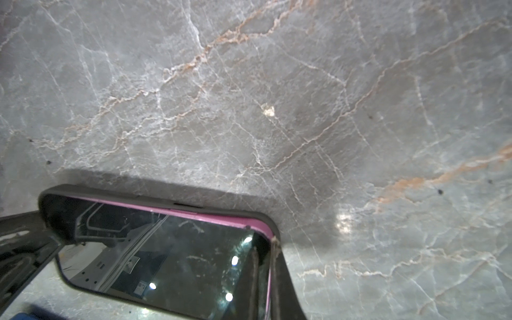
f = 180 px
The phone case at pixel (124, 200) is on the left or the right of the end effector? Format: JSON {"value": "left"}
how much further forward from the fingertips to the phone case at pixel (124, 200)
Report lengths in cm. Format: JSON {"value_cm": 2.7}
Teleop question: on the wrist feed, do I drive up or down to aim at the phone case at pixel (124, 200)? Format: JSON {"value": "up"}
